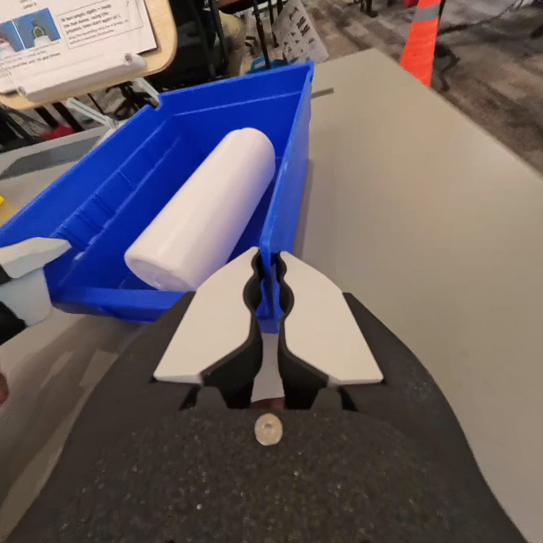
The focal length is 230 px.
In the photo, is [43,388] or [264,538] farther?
[43,388]

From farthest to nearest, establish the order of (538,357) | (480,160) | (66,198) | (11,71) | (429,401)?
(11,71), (480,160), (66,198), (538,357), (429,401)

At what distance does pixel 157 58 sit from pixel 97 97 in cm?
461.6

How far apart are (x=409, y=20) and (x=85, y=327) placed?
162.97 inches

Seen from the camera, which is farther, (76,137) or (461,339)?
(76,137)

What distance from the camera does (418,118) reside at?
1.084ft

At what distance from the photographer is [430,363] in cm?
16.2

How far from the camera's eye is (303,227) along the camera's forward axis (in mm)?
260

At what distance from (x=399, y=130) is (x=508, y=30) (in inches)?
117.94

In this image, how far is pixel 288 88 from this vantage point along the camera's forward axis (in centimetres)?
27.1

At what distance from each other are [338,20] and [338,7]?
0.790 meters

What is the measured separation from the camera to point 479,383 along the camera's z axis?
15.0 centimetres

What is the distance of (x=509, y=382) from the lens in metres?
0.147

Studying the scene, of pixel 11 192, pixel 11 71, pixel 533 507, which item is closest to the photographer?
pixel 533 507

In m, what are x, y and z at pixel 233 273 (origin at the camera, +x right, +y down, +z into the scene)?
(-0.017, 0.001, 0.104)

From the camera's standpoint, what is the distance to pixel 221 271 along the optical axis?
105mm

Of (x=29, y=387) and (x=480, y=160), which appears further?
(x=480, y=160)

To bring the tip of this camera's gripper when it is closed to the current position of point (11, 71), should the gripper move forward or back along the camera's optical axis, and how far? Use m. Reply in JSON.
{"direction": "forward", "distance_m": 0.227}

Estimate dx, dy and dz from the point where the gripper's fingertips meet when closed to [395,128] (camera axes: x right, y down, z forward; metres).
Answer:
(0.180, -0.196, 0.186)

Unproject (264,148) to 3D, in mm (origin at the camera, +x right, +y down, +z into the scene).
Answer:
(-7, -133, 248)

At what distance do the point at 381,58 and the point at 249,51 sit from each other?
3768 mm

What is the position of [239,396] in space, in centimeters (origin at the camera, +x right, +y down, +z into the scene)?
(-2.4, 9.3, 16.9)

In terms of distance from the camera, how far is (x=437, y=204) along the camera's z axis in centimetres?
23.9

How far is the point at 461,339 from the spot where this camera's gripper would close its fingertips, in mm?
153

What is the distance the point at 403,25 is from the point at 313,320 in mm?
3972

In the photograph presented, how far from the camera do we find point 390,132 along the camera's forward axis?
32.7 cm

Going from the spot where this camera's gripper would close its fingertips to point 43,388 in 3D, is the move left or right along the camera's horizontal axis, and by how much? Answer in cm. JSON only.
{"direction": "left", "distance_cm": 21.1}
